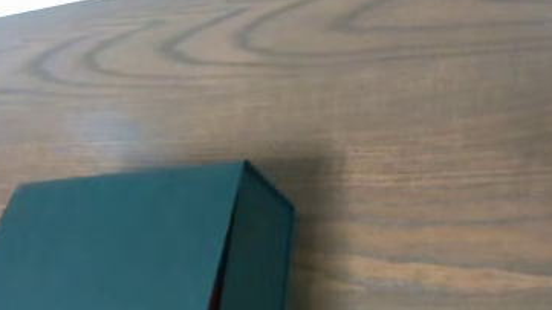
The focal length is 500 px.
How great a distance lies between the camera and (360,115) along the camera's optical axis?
1.329 feet

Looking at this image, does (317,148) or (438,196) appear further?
(317,148)

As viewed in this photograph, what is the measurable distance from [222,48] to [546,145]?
0.33 metres

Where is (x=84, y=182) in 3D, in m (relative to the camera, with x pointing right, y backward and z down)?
(-0.136, -0.379, 0.020)

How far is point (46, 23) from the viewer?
68.3 cm

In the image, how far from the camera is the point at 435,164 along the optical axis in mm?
355

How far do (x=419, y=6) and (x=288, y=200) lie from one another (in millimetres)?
213

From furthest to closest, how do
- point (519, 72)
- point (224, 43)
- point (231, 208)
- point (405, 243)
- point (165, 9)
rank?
point (165, 9) > point (224, 43) > point (519, 72) > point (405, 243) > point (231, 208)

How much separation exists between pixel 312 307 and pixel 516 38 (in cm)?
26.1

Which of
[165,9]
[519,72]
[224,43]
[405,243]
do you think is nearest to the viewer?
[405,243]

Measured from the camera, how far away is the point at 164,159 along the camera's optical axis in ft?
1.56

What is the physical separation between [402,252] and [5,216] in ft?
0.97

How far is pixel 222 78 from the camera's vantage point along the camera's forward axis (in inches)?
19.49

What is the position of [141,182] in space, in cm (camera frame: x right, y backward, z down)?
(-9.0, -35.4, 1.9)

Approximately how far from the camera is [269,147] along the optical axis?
429mm

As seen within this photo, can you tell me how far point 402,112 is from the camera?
38.8cm

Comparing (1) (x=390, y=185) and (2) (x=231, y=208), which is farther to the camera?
(1) (x=390, y=185)

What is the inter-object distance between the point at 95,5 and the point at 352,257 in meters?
0.49

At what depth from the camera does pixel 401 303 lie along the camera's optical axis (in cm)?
32.0

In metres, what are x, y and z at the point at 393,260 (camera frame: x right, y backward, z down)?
(0.082, -0.336, 0.074)

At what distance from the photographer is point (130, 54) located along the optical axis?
22.65 inches

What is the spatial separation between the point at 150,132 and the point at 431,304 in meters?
0.32

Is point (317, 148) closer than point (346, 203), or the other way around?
point (346, 203)
